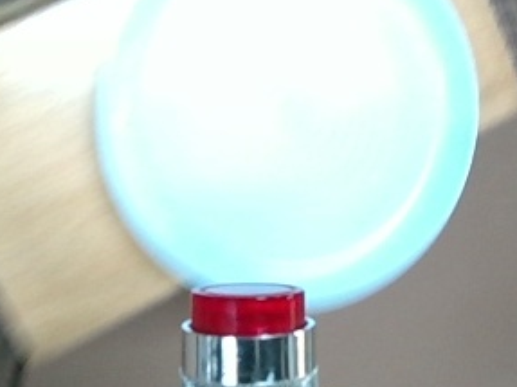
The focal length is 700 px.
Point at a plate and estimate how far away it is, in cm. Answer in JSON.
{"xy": [289, 92], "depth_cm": 34.2}
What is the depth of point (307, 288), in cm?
34.2
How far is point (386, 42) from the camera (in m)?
0.354
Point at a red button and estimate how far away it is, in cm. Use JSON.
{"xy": [226, 308], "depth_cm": 13.4}
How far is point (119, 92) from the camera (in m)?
0.315
